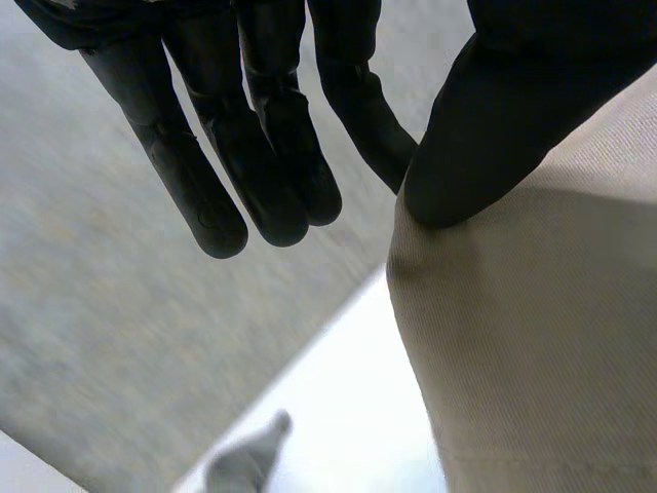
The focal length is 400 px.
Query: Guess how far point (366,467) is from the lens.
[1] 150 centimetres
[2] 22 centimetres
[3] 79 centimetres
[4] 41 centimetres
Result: [4] 41 centimetres
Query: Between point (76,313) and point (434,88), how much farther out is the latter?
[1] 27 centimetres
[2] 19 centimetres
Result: [2] 19 centimetres
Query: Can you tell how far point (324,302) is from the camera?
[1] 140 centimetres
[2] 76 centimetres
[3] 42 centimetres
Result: [2] 76 centimetres
